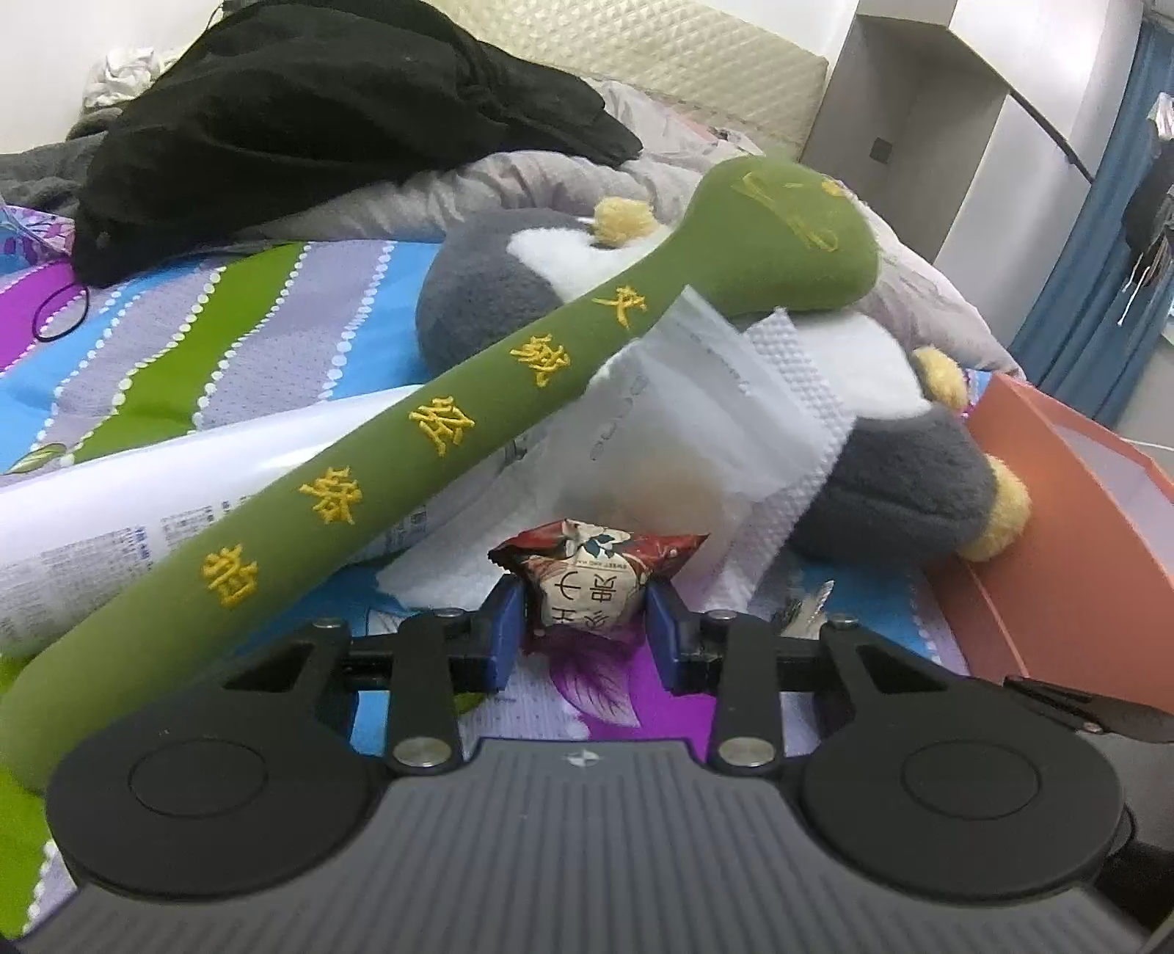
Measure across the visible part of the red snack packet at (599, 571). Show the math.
True span ≈ 3.3 cm
Opposite edges: (594, 524), (606, 637)
Span in pixels = √((606 − 594)² + (637 − 524)²) = 114 px
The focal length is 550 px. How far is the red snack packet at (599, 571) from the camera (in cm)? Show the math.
Depth = focal length × true span / span in pixels = 550 × 3.3 / 114 = 15.9 cm
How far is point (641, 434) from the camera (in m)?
0.182
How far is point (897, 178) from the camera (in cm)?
163.6
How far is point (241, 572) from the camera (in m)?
0.121
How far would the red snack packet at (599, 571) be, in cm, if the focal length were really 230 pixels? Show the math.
Depth = focal length × true span / span in pixels = 230 × 3.3 / 114 = 6.7 cm
